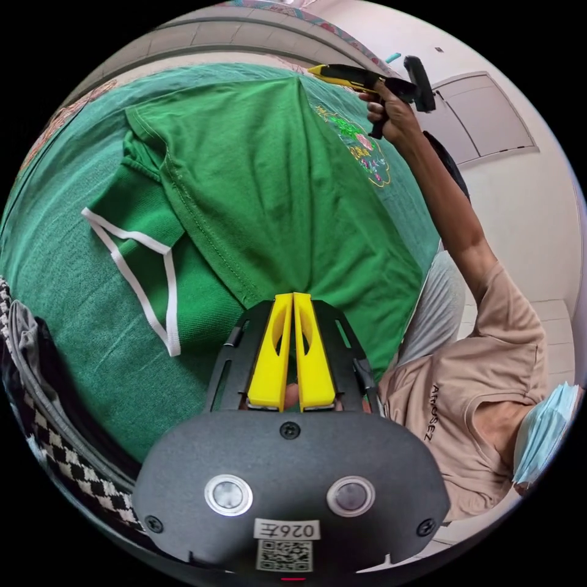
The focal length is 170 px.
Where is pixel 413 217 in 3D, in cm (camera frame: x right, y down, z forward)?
(50.4, -34.8, 58.5)

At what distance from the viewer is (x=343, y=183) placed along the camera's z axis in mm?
347

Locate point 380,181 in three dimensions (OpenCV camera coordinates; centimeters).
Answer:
(29.9, -41.3, 47.8)

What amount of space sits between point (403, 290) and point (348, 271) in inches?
8.89

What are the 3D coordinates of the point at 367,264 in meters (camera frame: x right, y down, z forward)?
(0.159, -0.076, 0.358)

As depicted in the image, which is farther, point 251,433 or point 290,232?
point 290,232

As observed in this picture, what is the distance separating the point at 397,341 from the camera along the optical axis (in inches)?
15.40

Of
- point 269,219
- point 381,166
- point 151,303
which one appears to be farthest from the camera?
point 381,166

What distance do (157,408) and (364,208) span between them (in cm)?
57.7

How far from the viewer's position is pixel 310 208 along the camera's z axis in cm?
28.9

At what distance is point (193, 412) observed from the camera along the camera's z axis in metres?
0.191

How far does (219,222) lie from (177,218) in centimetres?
6.0

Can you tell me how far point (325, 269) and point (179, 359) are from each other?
274mm

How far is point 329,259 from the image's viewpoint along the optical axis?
1.010 feet

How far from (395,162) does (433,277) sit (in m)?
0.579

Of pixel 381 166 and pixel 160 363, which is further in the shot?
pixel 381 166

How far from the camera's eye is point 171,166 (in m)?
0.163

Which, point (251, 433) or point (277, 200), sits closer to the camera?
point (251, 433)

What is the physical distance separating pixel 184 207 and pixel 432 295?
94.5 centimetres

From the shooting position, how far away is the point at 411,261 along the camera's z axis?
493mm

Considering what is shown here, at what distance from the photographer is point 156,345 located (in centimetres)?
18.1

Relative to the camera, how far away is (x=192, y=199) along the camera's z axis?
18.6 centimetres

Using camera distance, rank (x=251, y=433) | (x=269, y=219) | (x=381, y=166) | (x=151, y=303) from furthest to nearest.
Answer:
1. (x=381, y=166)
2. (x=269, y=219)
3. (x=151, y=303)
4. (x=251, y=433)
